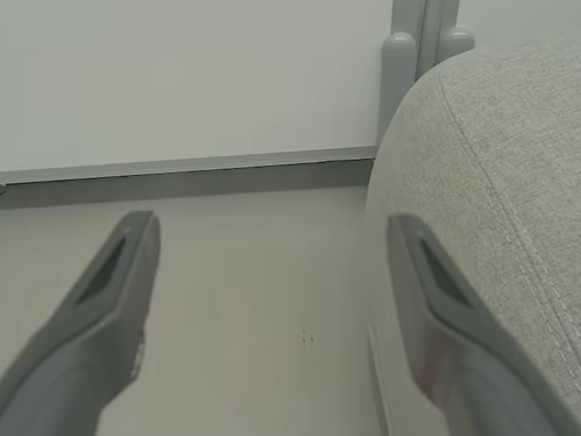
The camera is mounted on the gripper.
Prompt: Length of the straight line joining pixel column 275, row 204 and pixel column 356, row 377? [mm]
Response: 289 millimetres

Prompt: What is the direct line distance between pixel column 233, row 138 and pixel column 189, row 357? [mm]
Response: 289 millimetres

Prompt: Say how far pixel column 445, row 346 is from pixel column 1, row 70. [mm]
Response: 716 millimetres

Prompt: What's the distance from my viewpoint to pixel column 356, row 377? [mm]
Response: 593 millimetres

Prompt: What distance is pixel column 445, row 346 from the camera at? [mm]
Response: 83 millimetres

